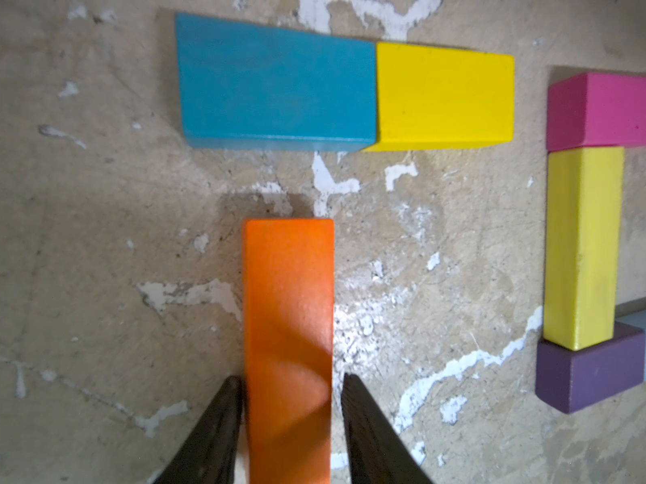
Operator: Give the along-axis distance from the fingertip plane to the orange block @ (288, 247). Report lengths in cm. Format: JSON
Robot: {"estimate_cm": 0.8}
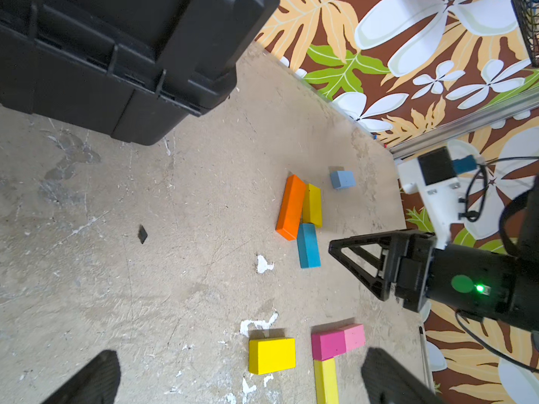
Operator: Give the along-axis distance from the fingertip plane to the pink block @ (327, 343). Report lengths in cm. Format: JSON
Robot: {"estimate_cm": 17.5}
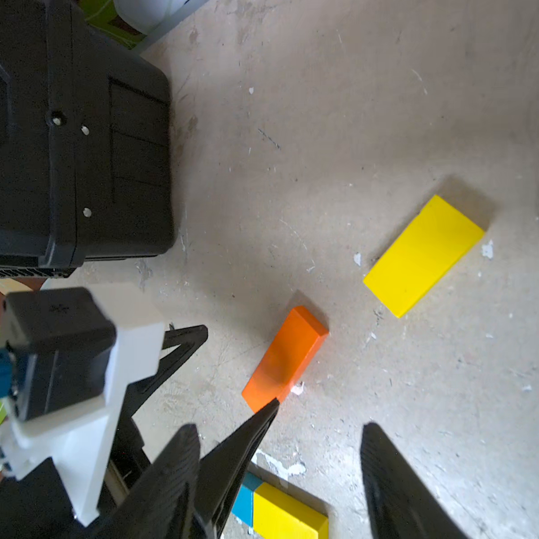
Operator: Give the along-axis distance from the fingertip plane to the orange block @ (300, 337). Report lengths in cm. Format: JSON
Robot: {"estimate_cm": 11.0}
